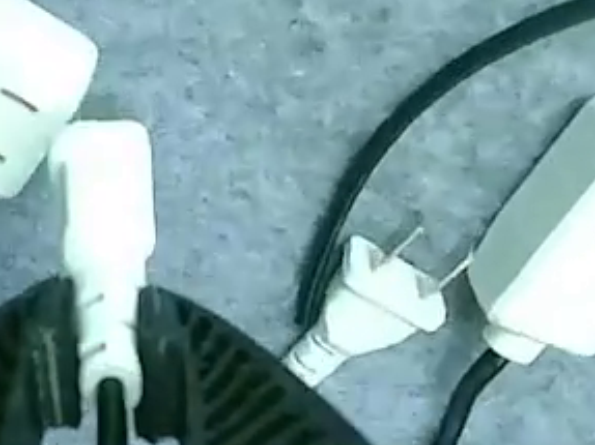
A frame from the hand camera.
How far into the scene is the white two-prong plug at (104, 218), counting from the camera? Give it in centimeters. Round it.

Around 13cm.

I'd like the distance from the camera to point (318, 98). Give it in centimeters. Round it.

Around 18cm.

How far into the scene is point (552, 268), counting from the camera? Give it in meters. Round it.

Around 0.18m.

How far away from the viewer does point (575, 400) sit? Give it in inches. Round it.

Around 9in.

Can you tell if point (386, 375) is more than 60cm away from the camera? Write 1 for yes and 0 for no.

0

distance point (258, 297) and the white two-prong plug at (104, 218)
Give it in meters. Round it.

Around 0.08m.

